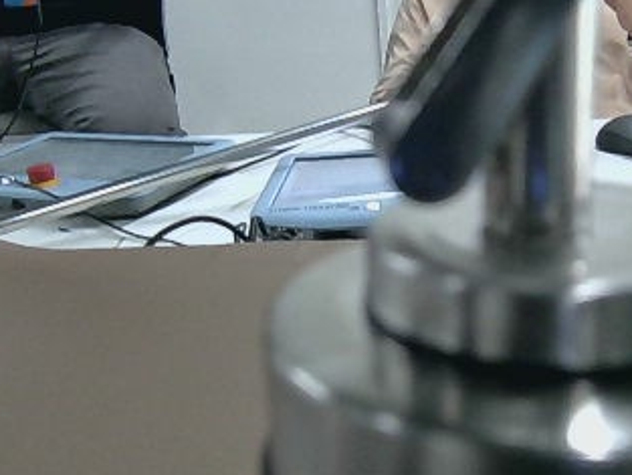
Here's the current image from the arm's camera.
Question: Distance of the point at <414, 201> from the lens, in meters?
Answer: Roughly 0.171 m.

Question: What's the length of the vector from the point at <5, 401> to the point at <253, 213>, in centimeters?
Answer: Roughly 47.1 cm.

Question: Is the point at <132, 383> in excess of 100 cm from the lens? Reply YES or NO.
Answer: NO.

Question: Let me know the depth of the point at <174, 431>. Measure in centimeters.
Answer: Roughly 43.5 cm.

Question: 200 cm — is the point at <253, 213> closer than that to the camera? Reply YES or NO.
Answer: YES.

